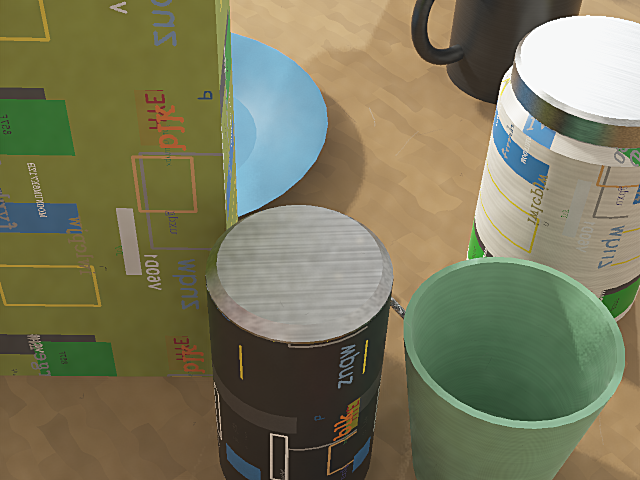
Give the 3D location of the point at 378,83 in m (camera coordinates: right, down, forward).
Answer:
(0.038, -0.101, 0.621)

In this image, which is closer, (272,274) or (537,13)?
(272,274)

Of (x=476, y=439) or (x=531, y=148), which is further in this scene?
(x=531, y=148)

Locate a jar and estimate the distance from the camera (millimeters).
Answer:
[568, 158], 397 millimeters

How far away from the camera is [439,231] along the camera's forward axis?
1.723ft

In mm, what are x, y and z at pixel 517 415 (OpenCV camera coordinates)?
(88, 78, 429)

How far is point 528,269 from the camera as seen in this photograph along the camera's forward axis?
387 mm

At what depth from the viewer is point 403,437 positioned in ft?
1.412

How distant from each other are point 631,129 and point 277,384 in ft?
0.575

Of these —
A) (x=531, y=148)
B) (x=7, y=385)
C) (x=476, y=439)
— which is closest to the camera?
(x=476, y=439)

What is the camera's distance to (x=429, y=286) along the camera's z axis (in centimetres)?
37.7

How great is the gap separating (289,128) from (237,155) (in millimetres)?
35

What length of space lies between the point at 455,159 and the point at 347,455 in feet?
0.801

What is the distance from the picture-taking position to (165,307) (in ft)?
1.360

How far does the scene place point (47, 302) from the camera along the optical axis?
411 millimetres

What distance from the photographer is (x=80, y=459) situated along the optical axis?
417 millimetres

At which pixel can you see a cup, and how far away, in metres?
(505, 369), 0.420 metres

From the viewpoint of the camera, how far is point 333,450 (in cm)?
36.6

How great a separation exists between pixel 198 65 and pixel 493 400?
0.206 m
